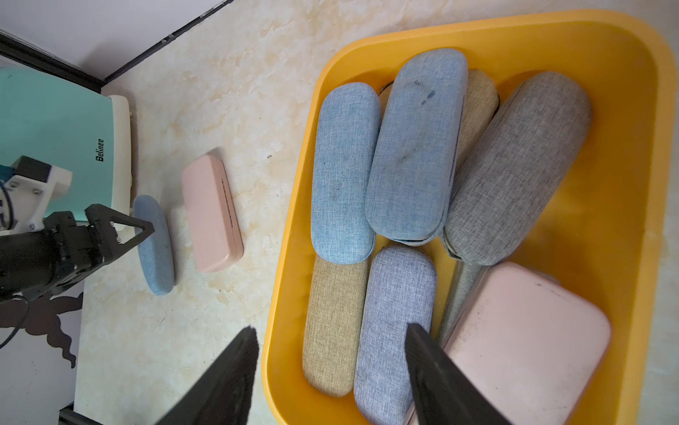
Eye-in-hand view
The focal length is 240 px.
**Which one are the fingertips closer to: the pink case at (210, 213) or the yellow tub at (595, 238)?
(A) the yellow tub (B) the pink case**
A

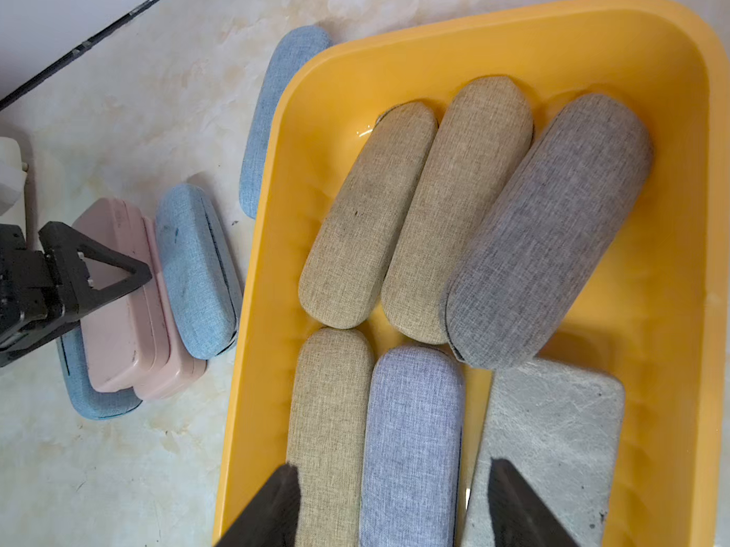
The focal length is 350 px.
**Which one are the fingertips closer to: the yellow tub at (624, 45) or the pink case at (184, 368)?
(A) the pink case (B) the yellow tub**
B

